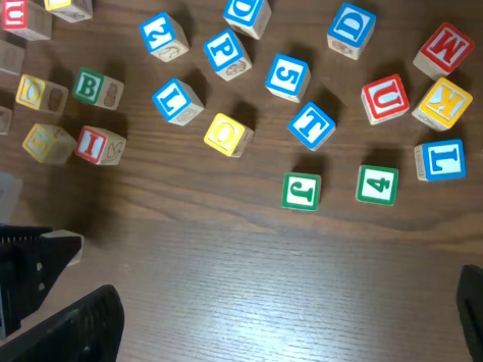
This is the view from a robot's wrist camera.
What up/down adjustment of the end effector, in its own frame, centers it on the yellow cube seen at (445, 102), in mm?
up 20
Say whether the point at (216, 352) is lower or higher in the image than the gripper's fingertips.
Lower
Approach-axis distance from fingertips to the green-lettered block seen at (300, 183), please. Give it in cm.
18.6
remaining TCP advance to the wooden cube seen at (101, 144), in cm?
23.1
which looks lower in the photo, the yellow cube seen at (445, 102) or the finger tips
The finger tips
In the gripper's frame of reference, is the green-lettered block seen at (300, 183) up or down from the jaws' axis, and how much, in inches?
down 1.9
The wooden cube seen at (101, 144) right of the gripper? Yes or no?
No
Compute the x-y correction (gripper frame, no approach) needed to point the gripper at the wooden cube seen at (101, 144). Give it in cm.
left 17.2, down 2.8
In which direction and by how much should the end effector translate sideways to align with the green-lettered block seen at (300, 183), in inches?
right 0.7
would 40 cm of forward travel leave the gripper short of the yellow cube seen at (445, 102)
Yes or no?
No
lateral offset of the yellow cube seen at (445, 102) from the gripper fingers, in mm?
right 131
